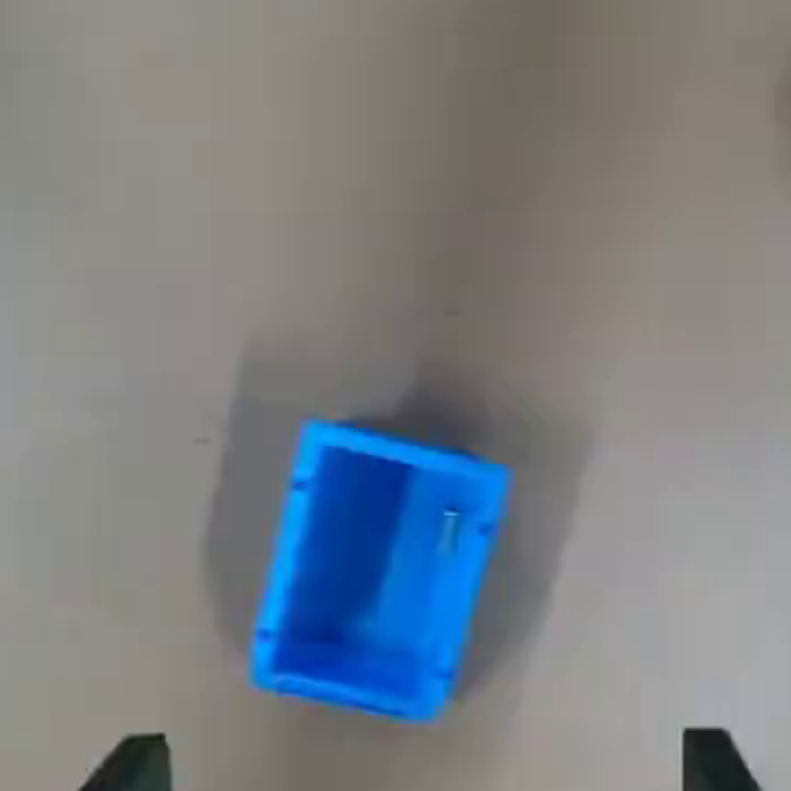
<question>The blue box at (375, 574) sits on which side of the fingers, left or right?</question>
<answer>left</answer>
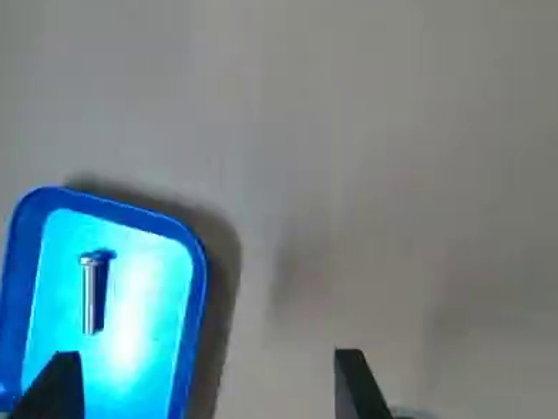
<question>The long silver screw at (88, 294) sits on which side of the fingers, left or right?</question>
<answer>left</answer>
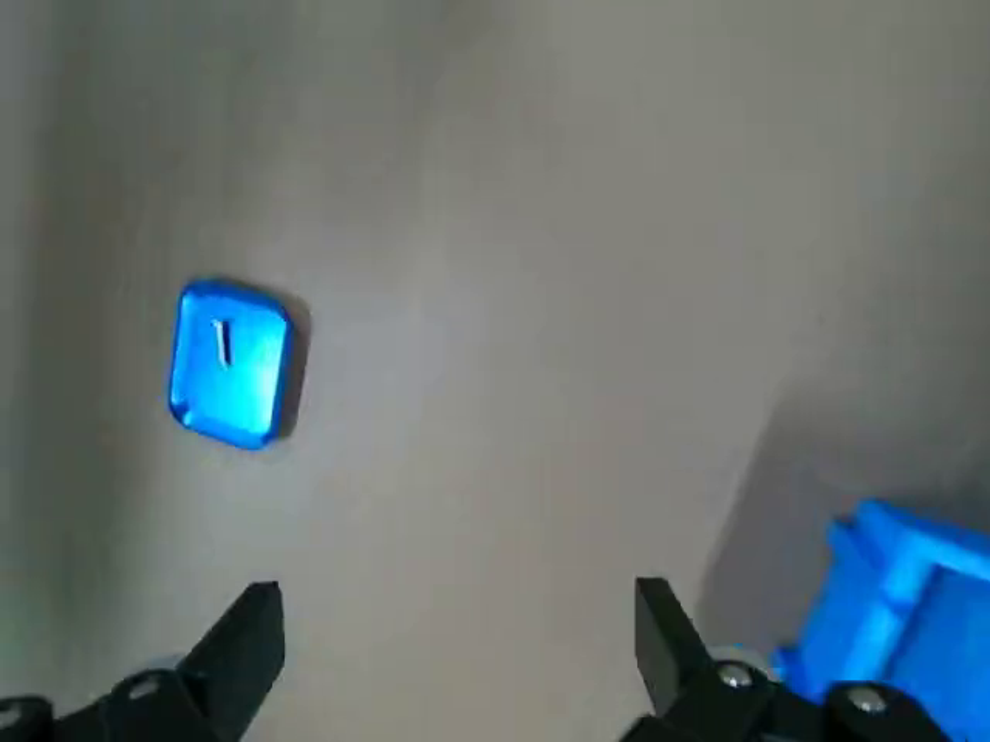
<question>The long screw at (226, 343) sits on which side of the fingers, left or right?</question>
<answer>left</answer>
